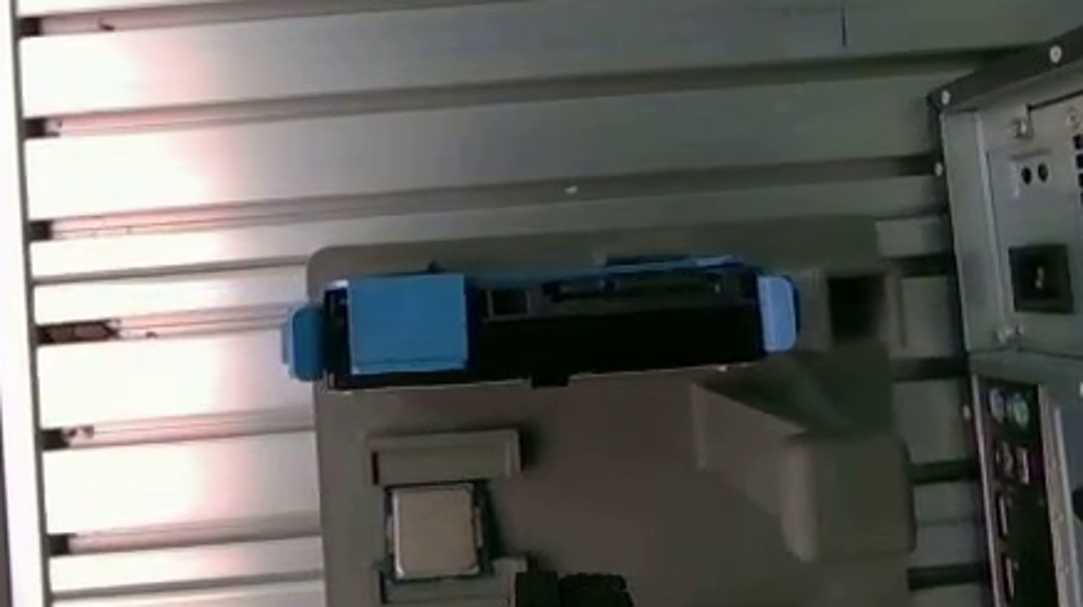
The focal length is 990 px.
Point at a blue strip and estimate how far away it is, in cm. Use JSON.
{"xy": [776, 291], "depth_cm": 21.3}
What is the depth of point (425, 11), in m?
0.382
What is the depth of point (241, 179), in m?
0.377
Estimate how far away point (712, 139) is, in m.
0.380
